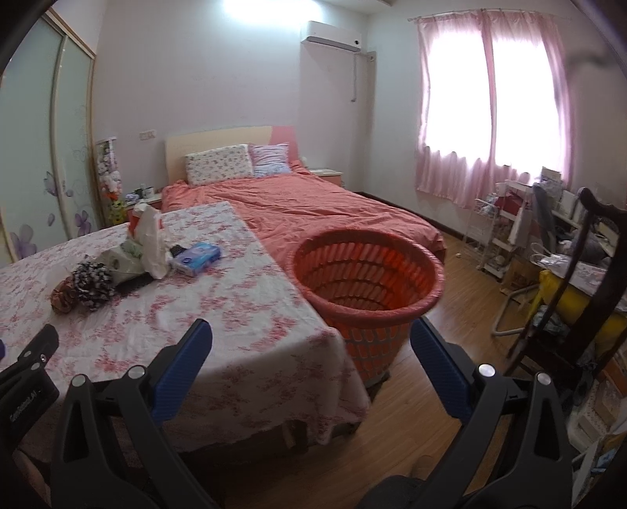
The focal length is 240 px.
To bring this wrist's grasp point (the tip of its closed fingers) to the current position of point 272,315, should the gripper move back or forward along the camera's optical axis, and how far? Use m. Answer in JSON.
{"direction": "forward", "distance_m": 0.143}

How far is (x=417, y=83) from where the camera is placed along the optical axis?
2.121 meters

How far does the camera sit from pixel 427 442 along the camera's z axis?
0.640 metres

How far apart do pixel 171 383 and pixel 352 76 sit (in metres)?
3.652

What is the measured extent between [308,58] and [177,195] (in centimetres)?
228.0

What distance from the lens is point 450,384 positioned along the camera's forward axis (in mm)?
70

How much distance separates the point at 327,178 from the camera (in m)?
2.703

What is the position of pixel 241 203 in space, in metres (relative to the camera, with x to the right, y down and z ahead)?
(-0.484, -0.363, 1.592)

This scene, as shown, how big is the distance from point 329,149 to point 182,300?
3116 millimetres

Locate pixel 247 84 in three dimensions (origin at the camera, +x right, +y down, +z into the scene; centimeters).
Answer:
(-72.5, -191.9, 213.2)

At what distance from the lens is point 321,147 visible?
9.625 ft

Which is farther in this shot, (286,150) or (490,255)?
(286,150)

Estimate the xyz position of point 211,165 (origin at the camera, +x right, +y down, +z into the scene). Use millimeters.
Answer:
(-993, -900, 2123)

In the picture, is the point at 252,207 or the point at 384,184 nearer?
the point at 252,207

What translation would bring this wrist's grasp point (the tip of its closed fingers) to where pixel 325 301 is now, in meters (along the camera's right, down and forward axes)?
(0.017, 0.023, 0.180)

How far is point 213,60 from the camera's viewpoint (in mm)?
1805

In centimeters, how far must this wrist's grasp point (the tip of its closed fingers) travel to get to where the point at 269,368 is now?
13.0

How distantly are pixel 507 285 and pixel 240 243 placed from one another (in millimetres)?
1900

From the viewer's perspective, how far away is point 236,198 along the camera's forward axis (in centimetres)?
167.9

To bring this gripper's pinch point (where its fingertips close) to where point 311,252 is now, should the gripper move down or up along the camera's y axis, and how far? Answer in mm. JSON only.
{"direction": "up", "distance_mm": 44}

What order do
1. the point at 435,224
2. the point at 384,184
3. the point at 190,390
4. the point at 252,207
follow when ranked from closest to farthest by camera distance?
1. the point at 190,390
2. the point at 252,207
3. the point at 435,224
4. the point at 384,184

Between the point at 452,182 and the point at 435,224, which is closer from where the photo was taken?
the point at 452,182

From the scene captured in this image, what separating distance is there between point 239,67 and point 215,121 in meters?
0.707

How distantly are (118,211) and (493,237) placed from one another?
11.532 ft

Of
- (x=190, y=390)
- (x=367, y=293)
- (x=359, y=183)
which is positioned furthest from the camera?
(x=359, y=183)

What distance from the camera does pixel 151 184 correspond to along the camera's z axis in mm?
2096

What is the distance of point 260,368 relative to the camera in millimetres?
219
